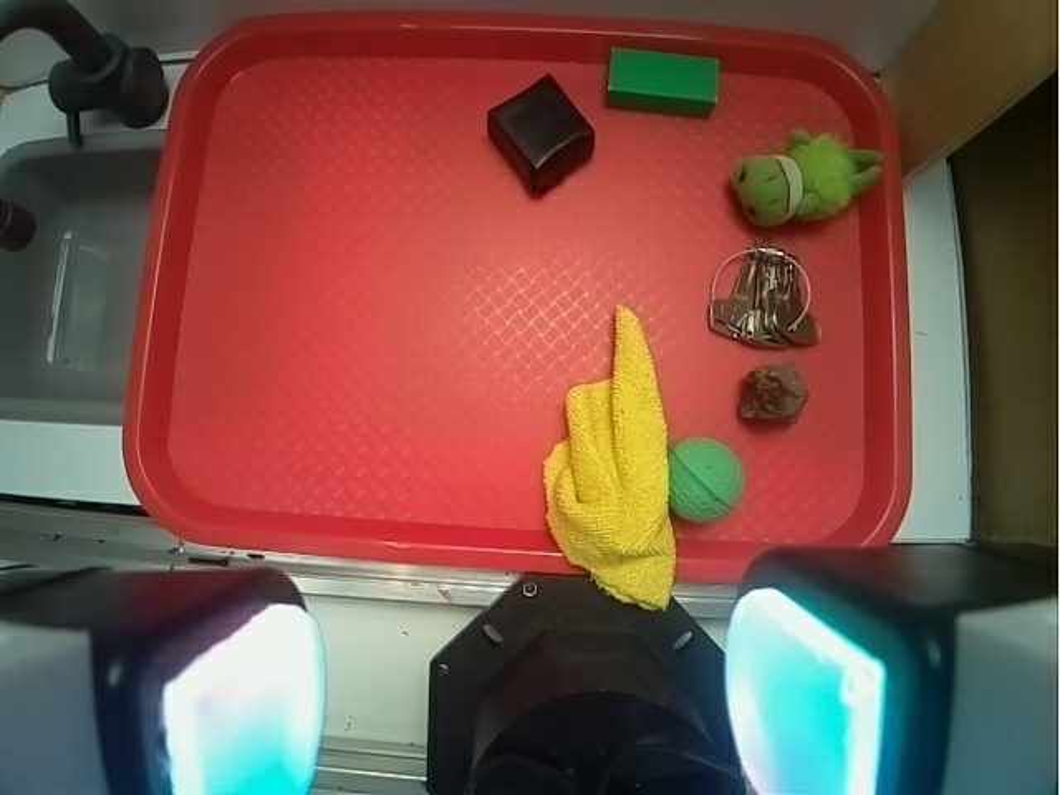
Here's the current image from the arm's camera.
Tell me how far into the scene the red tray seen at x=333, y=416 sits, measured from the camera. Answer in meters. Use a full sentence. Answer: The red tray seen at x=333, y=416 lies at roughly 0.317 m from the camera.
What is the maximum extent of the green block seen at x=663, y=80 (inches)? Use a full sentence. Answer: The longest side of the green block seen at x=663, y=80 is approximately 2.7 in.
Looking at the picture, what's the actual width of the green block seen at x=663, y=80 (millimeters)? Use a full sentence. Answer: Side to side, the width of the green block seen at x=663, y=80 is about 36 mm.
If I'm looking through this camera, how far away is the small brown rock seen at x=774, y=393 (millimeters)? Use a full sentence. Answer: In this image, the depth of the small brown rock seen at x=774, y=393 is roughly 296 mm.
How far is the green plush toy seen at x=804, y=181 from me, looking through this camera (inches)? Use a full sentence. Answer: Seen from the camera, the green plush toy seen at x=804, y=181 lies at a depth of 11.9 in.
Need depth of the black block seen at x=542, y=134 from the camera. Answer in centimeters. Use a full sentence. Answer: The estimated depth of the black block seen at x=542, y=134 from the camera is 31.0 cm.
